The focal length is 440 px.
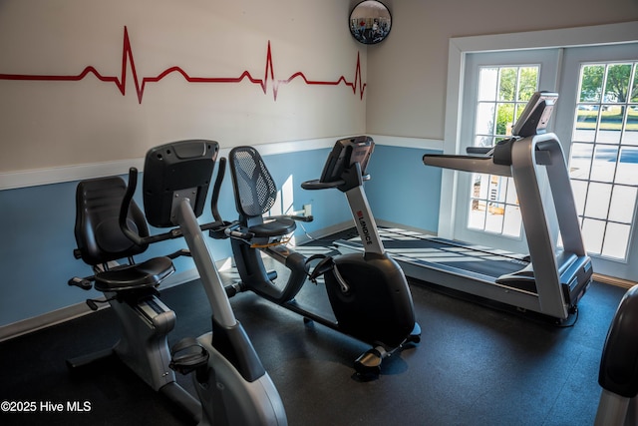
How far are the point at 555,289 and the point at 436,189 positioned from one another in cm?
199

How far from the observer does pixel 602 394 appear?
1.41 meters

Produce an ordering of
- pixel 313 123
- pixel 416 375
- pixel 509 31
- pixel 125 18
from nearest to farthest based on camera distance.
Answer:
pixel 416 375 → pixel 125 18 → pixel 509 31 → pixel 313 123

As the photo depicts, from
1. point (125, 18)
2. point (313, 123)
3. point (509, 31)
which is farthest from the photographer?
point (313, 123)

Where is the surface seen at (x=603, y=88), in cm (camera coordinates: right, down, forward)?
(231, -101, 356)

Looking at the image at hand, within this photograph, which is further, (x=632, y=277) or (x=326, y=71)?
(x=326, y=71)

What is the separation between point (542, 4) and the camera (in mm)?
3695

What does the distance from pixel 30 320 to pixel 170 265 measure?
1.34 metres

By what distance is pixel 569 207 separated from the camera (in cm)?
333

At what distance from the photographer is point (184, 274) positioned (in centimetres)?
384

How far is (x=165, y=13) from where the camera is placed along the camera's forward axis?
3383 millimetres

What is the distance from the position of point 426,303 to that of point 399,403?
1.21 m

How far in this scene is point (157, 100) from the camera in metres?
3.45

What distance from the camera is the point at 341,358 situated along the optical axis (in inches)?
107

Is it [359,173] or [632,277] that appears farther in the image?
[632,277]

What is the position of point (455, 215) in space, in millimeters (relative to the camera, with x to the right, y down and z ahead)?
(1451, 32, 4676)

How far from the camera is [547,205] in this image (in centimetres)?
383

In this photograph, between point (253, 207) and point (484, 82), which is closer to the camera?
point (253, 207)

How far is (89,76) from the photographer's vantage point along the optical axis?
3080mm

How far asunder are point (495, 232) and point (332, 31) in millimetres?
2694

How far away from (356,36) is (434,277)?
109 inches

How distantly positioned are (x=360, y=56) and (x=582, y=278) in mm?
3239

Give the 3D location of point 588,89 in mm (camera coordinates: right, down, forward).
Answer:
(2240, -1027, 3643)
